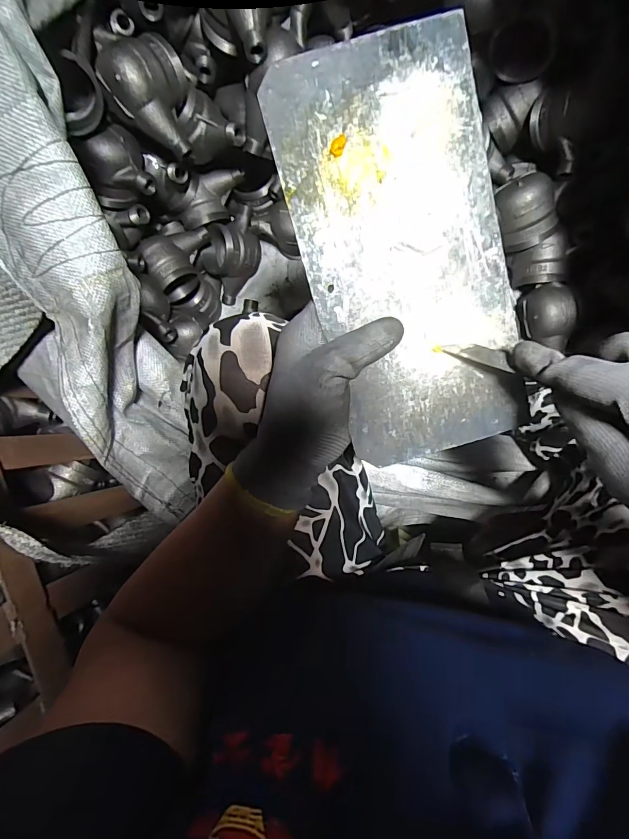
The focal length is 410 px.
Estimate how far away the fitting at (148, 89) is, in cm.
51.4
